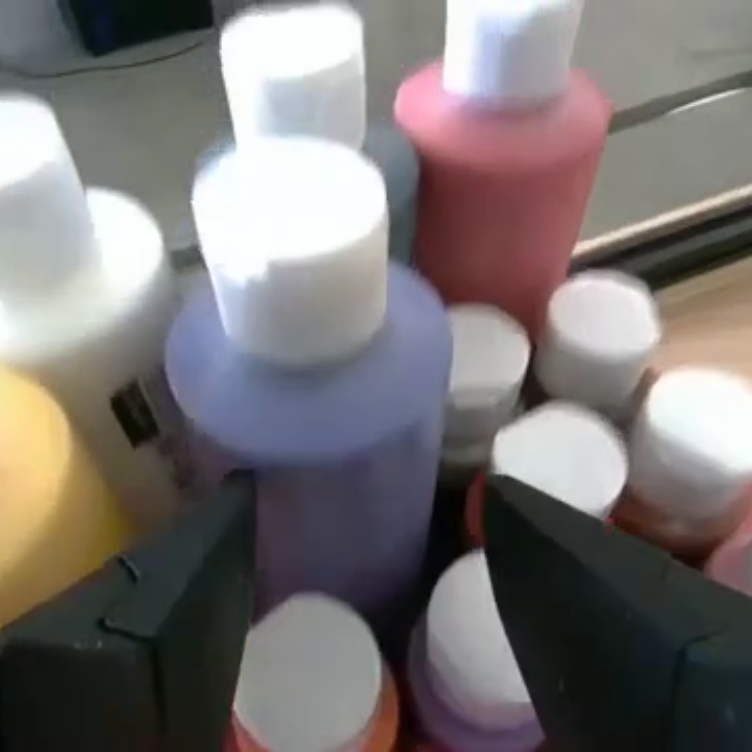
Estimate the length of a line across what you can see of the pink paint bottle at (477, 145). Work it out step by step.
Actual span ≈ 4.6 cm
Edges: (400, 124), (593, 178)
Span in pixels = √((593 − 400)² + (178 − 124)²) = 200 px
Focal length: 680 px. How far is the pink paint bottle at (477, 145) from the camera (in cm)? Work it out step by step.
Distance from the camera = focal length × actual span / span in pixels = 680 × 4.6 / 200 = 15.6 cm
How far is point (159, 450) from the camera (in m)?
0.15
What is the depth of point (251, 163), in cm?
9.7
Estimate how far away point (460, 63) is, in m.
0.14
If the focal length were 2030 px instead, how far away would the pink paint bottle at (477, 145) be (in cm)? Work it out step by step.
Distance from the camera = focal length × actual span / span in pixels = 2030 × 4.6 / 200 = 46.7 cm
